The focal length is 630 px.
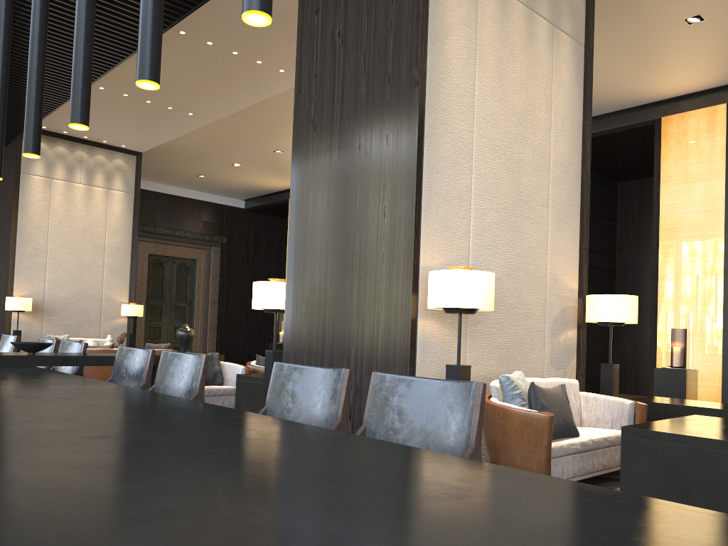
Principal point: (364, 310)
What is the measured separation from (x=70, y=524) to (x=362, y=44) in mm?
3953

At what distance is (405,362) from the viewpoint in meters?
3.71

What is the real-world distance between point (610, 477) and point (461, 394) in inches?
122

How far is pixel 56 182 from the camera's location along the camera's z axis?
35.3 ft

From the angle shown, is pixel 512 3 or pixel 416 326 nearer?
pixel 416 326

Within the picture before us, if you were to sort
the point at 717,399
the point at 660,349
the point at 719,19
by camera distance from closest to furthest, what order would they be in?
the point at 719,19, the point at 717,399, the point at 660,349

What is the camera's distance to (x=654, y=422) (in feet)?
11.5

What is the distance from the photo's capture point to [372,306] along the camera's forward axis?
395 centimetres

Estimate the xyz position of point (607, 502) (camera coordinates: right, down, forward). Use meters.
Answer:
(0.38, 0.30, 0.99)

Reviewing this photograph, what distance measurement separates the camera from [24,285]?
1043 cm

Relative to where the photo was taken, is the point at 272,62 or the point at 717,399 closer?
the point at 272,62

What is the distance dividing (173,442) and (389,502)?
61 centimetres

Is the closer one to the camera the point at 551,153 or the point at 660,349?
the point at 551,153

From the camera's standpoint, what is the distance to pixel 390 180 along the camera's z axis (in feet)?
12.8

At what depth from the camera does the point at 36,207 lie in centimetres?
1055

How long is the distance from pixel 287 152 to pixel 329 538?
1193 cm

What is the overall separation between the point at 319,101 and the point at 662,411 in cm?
340

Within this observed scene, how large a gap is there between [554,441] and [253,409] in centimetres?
297

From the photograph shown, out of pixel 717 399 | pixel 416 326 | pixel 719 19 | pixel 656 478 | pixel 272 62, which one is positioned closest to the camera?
pixel 656 478

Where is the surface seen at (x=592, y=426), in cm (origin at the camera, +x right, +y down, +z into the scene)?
(164, 83, 452)

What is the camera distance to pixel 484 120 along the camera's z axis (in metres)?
4.24

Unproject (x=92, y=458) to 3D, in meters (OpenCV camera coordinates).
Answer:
(-0.50, 0.27, 1.16)

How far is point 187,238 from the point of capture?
15626 mm
